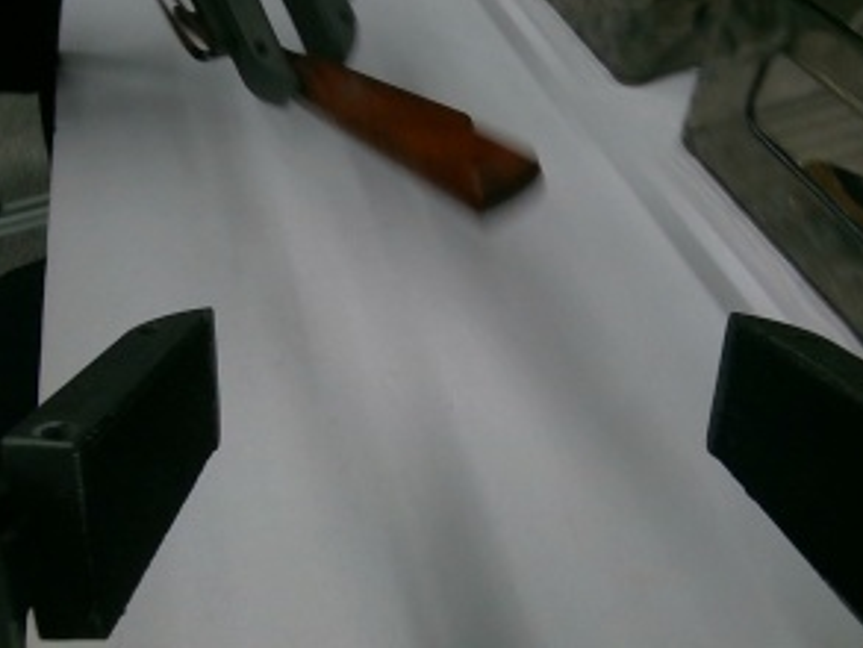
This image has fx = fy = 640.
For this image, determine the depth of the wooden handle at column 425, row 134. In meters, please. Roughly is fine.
It's roughly 0.15 m from the lens.
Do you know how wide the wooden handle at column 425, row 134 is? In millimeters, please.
I'd put it at 15 mm.
